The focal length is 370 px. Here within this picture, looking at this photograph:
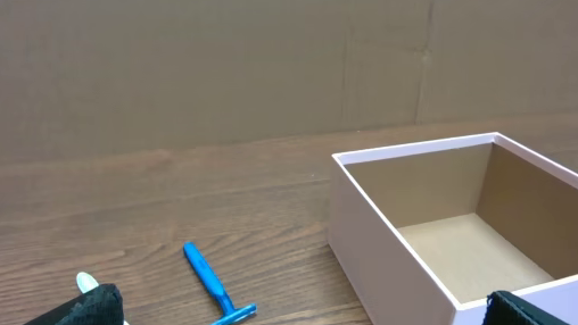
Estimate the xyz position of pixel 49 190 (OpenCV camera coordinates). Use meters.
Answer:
(-0.315, 0.037, 0.497)

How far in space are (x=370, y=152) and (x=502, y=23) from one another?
0.46 m

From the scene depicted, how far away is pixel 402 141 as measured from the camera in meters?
0.61

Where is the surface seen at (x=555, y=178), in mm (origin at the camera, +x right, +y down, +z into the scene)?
(239, 15, 317)

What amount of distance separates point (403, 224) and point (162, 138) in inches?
15.65

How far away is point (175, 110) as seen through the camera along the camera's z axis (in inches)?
22.95

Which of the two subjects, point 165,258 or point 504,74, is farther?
point 504,74

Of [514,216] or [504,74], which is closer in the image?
[514,216]

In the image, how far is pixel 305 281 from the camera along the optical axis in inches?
13.23

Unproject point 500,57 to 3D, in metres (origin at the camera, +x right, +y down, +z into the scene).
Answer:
(0.380, -0.190, 0.648)

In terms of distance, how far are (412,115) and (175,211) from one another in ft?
1.47

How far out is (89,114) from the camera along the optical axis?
0.56 metres

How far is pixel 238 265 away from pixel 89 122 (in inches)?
14.28

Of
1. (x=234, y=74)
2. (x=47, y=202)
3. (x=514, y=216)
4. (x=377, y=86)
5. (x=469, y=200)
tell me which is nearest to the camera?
(x=514, y=216)

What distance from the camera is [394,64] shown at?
0.62m

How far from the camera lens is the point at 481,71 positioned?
65.4 centimetres

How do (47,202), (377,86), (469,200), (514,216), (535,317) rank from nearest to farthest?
(535,317) → (514,216) → (469,200) → (47,202) → (377,86)

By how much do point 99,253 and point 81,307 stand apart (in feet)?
1.12

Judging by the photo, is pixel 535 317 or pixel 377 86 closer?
pixel 535 317

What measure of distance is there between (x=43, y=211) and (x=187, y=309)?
0.26 meters

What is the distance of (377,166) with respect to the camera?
353 millimetres

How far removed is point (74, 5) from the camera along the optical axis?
49.7 centimetres

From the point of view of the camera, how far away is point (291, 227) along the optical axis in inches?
16.12
